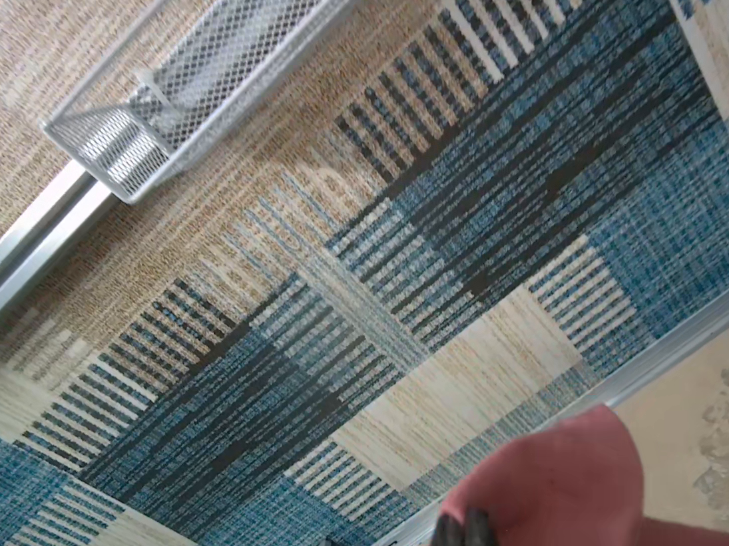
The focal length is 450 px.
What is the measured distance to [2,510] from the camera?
0.547 m

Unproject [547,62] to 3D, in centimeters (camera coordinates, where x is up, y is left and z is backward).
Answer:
(15.0, -13.9, -32.1)

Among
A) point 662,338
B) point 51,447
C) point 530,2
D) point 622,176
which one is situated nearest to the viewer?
point 530,2

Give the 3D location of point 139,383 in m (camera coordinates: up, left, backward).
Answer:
(-0.097, 0.201, -0.474)

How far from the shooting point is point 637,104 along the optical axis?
0.324m

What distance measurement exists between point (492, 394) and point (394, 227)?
19.9 centimetres

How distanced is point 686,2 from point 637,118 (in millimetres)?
80

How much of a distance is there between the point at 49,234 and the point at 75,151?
0.462 ft

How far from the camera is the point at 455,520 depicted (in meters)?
0.084

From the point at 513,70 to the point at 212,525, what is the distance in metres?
0.541

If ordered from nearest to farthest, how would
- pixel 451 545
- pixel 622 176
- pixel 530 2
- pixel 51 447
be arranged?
pixel 451 545 < pixel 530 2 < pixel 622 176 < pixel 51 447

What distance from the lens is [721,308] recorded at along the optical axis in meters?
0.366

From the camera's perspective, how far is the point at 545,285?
394 millimetres

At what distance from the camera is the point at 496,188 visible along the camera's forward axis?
36.3 cm

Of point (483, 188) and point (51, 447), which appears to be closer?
point (483, 188)

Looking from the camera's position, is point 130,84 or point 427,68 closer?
point 427,68

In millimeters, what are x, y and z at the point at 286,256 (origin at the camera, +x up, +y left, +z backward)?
(13, 61, -408)

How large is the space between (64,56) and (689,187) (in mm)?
484

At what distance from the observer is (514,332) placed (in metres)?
0.417

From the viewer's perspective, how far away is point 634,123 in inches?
12.96

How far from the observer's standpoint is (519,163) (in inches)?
13.88

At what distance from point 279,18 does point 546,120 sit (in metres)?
0.200
